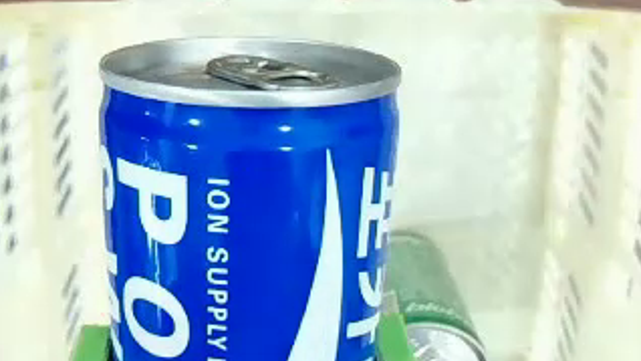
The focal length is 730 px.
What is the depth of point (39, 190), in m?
0.292
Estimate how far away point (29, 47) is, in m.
0.276
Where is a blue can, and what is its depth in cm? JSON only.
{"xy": [248, 150], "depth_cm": 10.3}
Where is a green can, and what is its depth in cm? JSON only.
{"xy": [450, 353], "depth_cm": 24.3}
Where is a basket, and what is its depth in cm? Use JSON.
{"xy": [605, 101], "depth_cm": 28.0}
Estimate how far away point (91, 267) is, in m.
0.369
